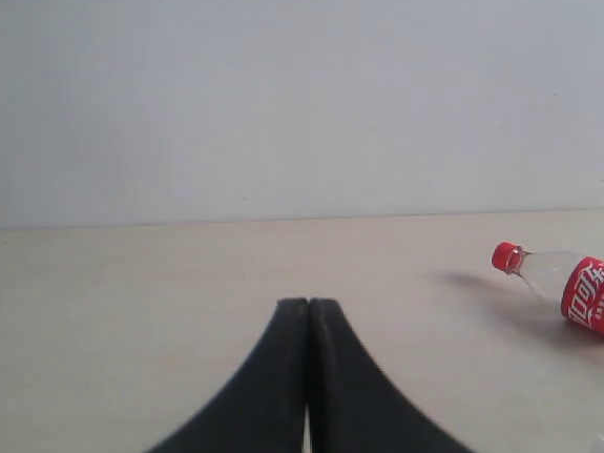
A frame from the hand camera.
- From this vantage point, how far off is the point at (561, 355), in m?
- 0.456 m
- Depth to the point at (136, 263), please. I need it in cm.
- 61.0 cm
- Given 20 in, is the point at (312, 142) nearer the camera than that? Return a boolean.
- false
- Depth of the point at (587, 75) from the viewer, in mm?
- 654 mm
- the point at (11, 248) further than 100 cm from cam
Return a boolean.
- false
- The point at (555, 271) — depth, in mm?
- 490 mm
